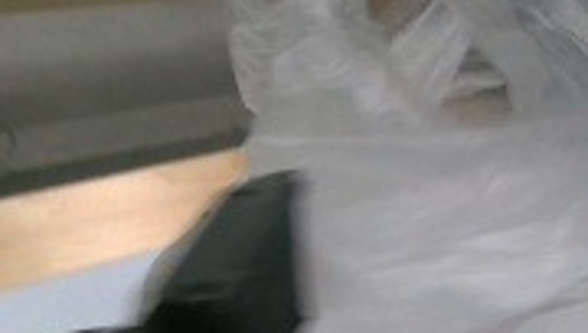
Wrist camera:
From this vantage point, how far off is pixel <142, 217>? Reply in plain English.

Seen from the camera, pixel <142, 217> lies at a depth of 0.464 m.

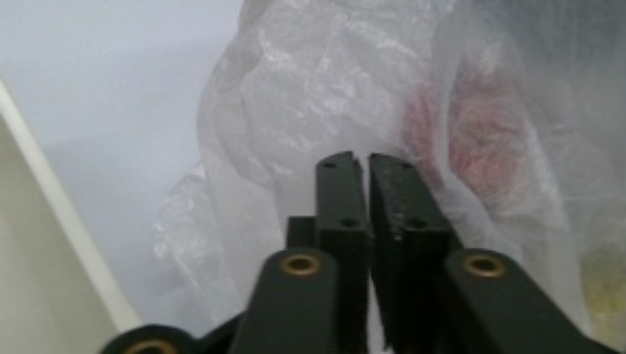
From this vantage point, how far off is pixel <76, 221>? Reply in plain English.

Seen from the camera, pixel <76, 221> lies at a depth of 0.112 m.

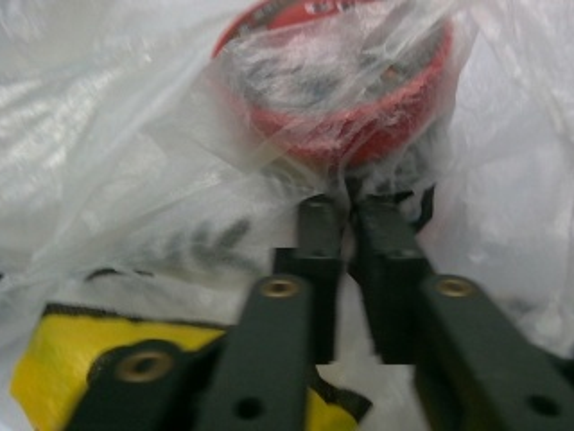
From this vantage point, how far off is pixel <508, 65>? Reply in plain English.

Seen from the camera, pixel <508, 65> lies at a depth of 0.181 m.

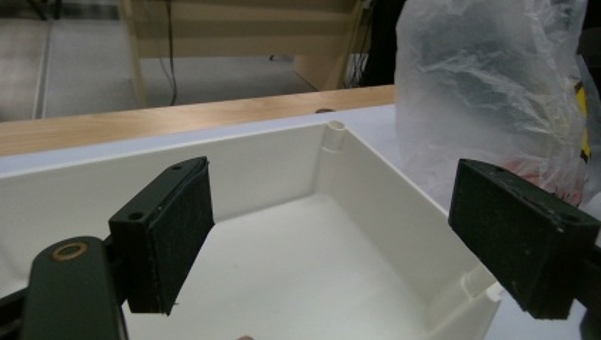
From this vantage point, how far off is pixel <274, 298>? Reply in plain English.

Seen from the camera, pixel <274, 298> lies at a depth of 0.233 m.

